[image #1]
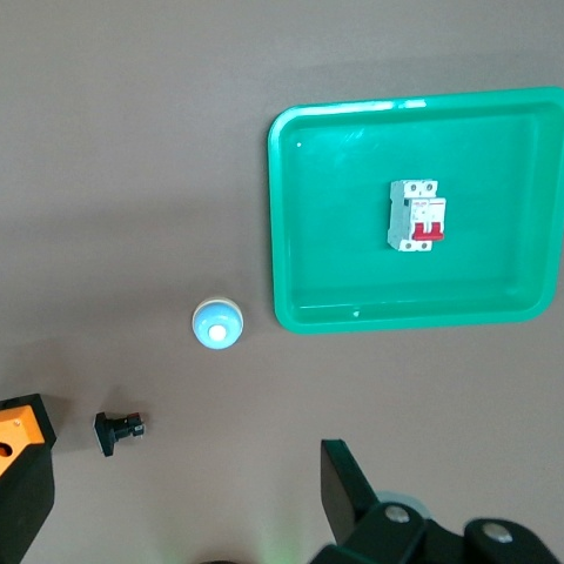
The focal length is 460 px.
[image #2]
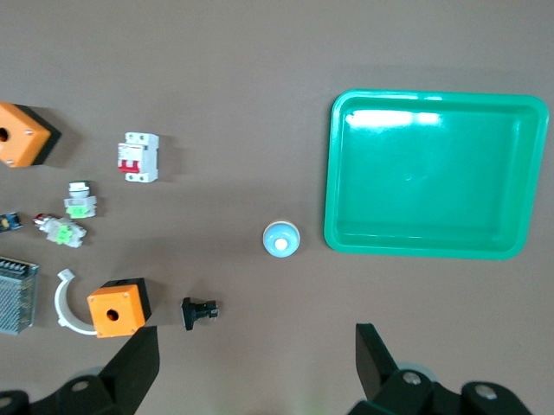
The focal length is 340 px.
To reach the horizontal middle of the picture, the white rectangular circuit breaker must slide right.
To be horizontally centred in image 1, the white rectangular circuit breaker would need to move left.
